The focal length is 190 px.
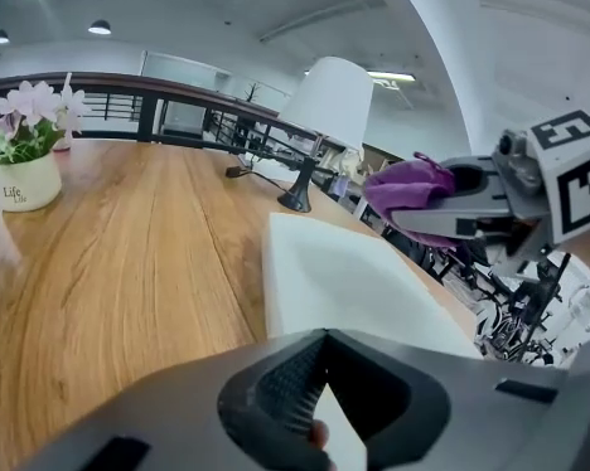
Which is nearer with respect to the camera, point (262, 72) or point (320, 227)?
point (320, 227)

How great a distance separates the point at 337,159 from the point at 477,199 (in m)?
1.221

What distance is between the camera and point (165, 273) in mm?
208

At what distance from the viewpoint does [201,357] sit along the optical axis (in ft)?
0.485

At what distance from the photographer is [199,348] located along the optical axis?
0.506ft

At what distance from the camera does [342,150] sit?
118.7 centimetres

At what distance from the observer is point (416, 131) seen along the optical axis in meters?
3.273

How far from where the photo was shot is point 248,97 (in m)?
4.065

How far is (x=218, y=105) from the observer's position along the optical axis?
685 mm

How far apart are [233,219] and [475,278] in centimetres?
375.5

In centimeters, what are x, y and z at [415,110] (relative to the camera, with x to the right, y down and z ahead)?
(254.3, -279.3, 319.1)

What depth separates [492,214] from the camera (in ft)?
0.308

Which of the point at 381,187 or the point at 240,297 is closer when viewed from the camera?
the point at 381,187

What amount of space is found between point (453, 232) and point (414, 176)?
0.198ft

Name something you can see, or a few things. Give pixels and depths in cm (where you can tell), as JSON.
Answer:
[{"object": "cloth", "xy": [409, 184], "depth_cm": 14.1}, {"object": "board", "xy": [346, 281]}, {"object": "white lamp", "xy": [329, 111], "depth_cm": 33.5}]

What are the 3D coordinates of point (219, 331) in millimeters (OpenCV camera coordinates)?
(-76, 94, 175)

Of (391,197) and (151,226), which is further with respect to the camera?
(151,226)
